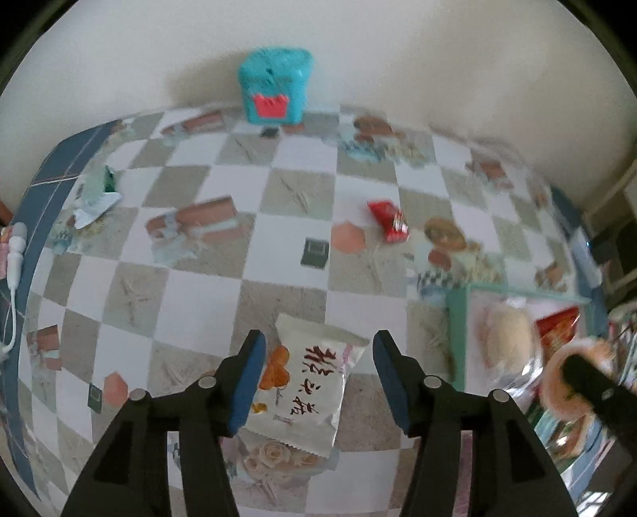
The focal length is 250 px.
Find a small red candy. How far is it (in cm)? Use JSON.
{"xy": [388, 221], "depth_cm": 19.9}
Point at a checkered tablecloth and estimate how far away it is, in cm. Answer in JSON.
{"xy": [198, 278], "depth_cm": 17.9}
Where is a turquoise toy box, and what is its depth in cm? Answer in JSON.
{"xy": [275, 92], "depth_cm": 21.0}
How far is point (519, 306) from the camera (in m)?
0.191
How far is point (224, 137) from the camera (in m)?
0.247
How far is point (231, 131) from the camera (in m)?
0.252
